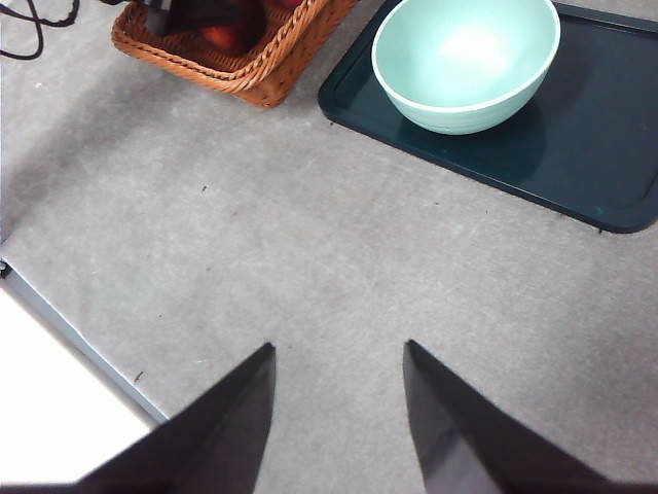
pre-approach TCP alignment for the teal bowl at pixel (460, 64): right 10 centimetres, up 7 centimetres
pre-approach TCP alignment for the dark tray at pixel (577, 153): right 16 centimetres, up 2 centimetres
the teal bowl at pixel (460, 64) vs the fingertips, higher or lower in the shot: higher
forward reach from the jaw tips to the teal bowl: 29 centimetres
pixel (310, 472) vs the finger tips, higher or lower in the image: lower
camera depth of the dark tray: 31 centimetres
